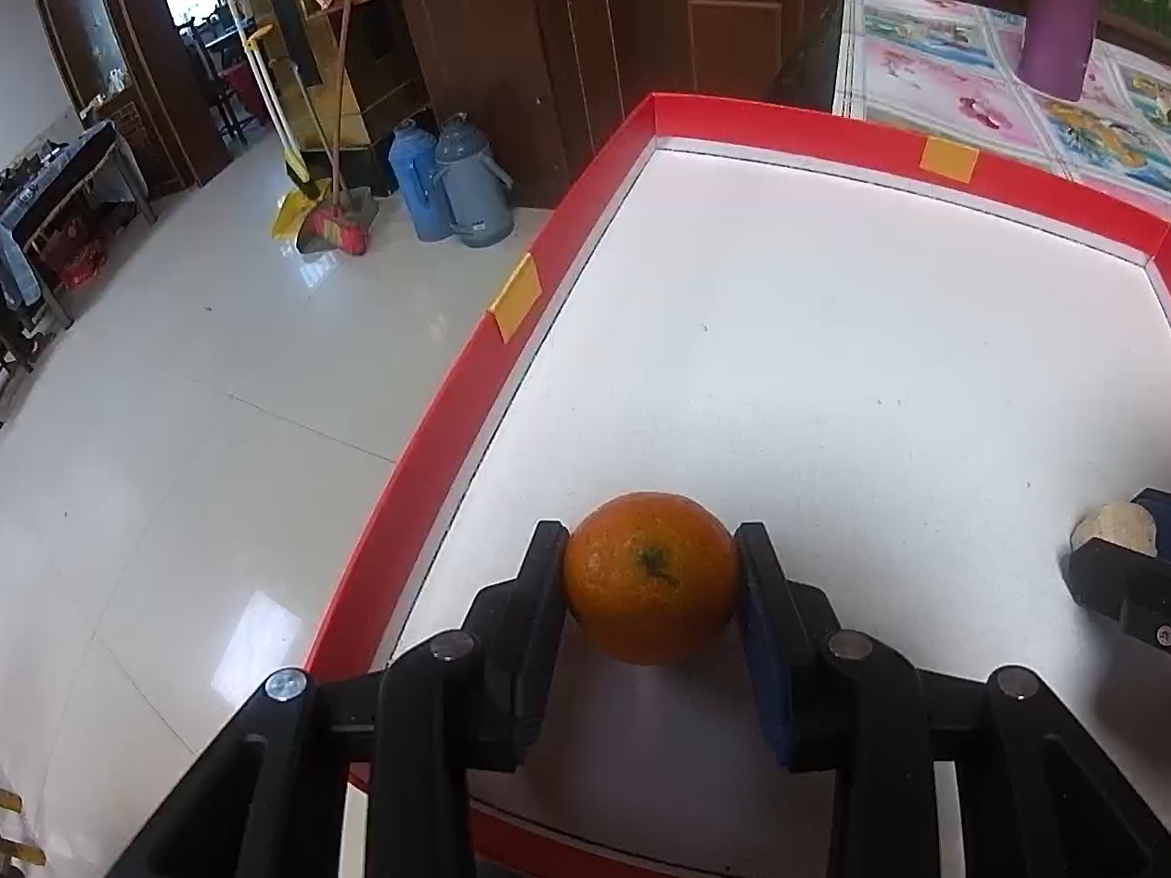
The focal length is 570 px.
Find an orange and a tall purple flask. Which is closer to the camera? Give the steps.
Orange: at (649, 562), depth: about 9.9 cm
Tall purple flask: at (1061, 31), depth: about 30.5 cm
Depths: 9.9 < 30.5
Closer to the camera: orange
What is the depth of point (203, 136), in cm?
234.9
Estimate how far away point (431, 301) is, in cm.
144.1
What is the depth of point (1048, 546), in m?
0.125
